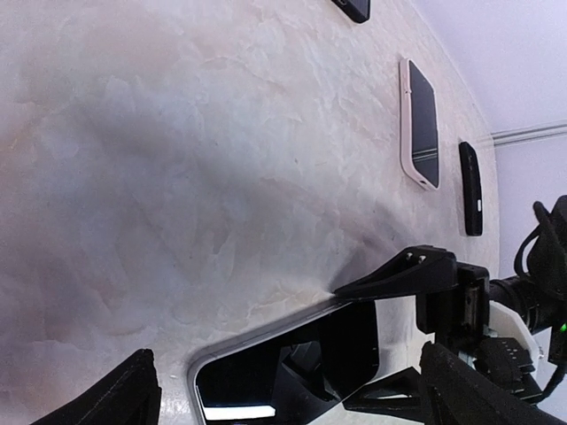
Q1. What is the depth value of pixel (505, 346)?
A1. around 13cm

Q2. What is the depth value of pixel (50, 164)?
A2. around 10cm

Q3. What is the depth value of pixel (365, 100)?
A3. around 26cm

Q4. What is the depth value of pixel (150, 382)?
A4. around 9cm

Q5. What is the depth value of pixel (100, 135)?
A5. around 12cm

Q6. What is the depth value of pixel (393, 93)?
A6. around 30cm

